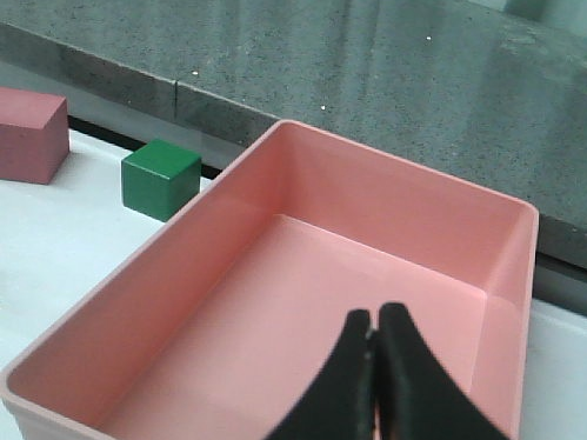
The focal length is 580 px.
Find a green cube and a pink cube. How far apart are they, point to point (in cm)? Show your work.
Green cube: pixel (160, 175), depth ≈ 50.1 cm
Pink cube: pixel (35, 147), depth ≈ 50.8 cm
Difference in the image plane ≈ 11.3 cm
Depth difference = 50.8 - 50.1 = 0.7 cm
Straight-line distance = √(difference in the image plane² + depth difference²) = √(11.3² + 0.7²) = 11.3 cm
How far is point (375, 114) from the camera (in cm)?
58.5
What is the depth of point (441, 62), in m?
0.761
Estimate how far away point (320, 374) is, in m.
0.087
